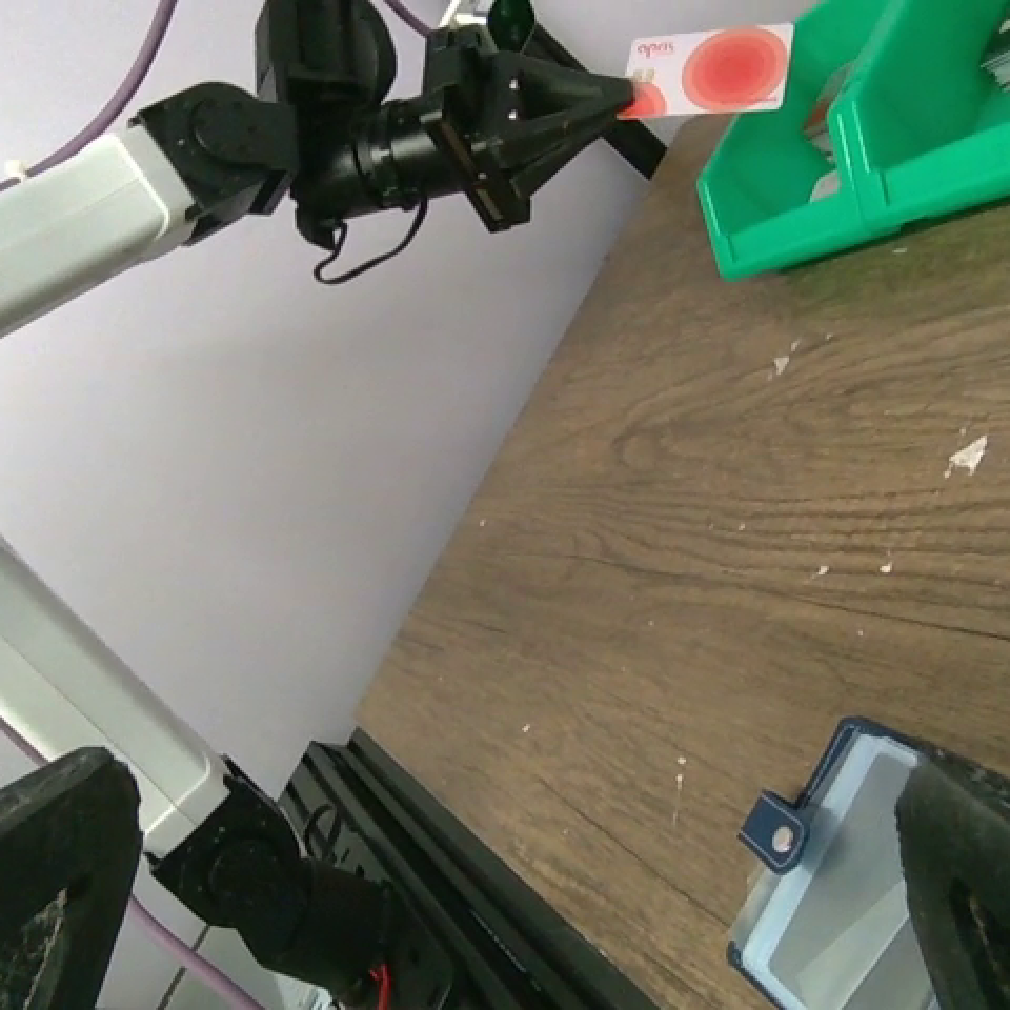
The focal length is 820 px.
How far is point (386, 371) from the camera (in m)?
0.807
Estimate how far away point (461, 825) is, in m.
0.507
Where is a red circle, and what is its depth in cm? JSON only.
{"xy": [710, 70], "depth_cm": 42.8}
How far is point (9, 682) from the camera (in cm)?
38.9
